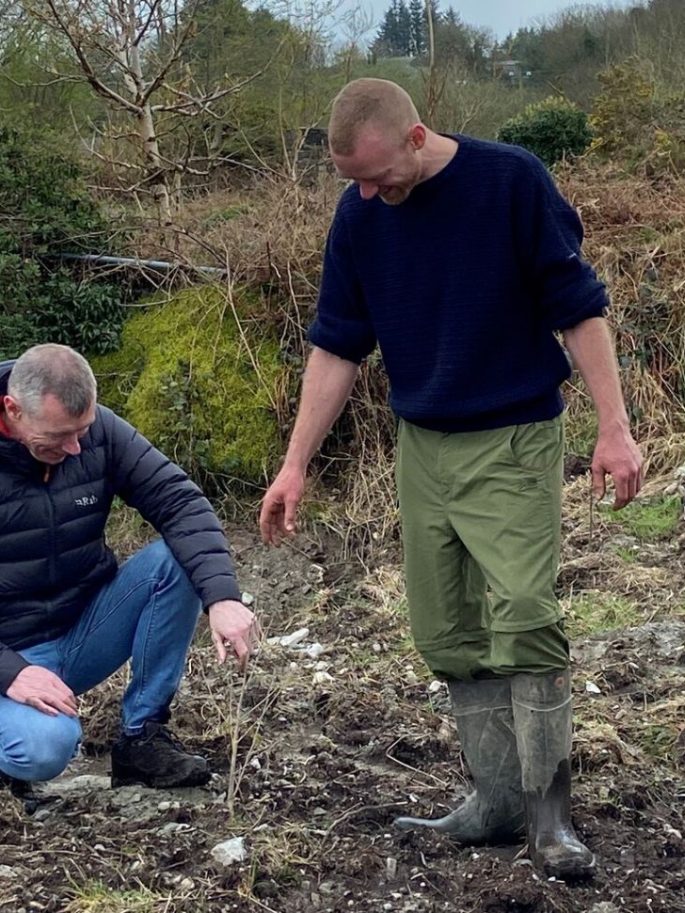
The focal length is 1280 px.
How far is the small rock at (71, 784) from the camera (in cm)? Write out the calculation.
Endpoints: (40, 790), (110, 780)
Physical size ≈ 23.1 cm
Size in the image = √((110 - 40)² + (790 - 780)²) = 71 px
Depth = focal length · physical size / size in the image = 1280 · 23.1 / 71 = 416.5 cm
